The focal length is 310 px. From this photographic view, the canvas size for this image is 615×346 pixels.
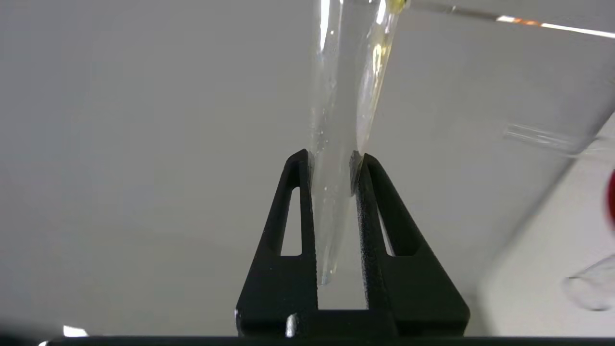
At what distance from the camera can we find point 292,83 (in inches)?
14.21

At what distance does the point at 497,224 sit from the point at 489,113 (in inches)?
7.26

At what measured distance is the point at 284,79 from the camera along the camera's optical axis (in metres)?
0.36

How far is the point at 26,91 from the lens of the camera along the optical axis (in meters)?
0.40

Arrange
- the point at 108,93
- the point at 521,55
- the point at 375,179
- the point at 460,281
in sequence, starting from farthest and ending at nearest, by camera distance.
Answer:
the point at 460,281 > the point at 108,93 > the point at 521,55 > the point at 375,179

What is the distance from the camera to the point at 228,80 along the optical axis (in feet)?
1.21

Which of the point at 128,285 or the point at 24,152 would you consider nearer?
the point at 24,152

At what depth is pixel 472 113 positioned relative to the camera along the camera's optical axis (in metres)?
0.36

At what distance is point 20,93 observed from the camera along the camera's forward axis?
0.41 metres

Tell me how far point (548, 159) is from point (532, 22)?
0.17 m

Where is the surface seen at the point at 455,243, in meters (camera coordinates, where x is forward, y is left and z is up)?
(0.479, -0.235, -0.113)

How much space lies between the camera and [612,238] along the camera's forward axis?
0.31 meters

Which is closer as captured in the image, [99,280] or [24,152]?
[24,152]

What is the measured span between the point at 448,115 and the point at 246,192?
291 mm

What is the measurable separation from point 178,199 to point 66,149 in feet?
0.57

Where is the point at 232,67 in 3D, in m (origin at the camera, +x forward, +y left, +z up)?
(0.358, 0.084, 0.119)

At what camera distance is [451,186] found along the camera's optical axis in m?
0.42

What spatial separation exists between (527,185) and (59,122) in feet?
2.10

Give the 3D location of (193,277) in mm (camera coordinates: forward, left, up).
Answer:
(595, 213, -206)

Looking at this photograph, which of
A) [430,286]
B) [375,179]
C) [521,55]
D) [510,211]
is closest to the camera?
[430,286]

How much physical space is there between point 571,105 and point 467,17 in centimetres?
16.1

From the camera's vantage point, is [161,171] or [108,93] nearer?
[108,93]

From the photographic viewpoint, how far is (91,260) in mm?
600
